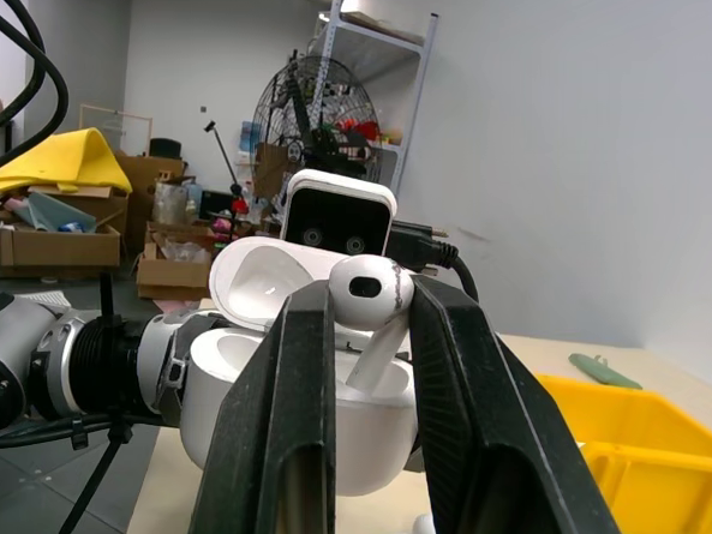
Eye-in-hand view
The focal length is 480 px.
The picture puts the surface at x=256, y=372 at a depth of seven centimetres.
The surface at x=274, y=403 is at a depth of six centimetres.
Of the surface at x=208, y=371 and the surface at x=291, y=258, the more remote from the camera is the surface at x=291, y=258.
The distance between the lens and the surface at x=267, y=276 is fourteen centimetres.
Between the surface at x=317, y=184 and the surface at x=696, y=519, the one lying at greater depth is the surface at x=696, y=519.
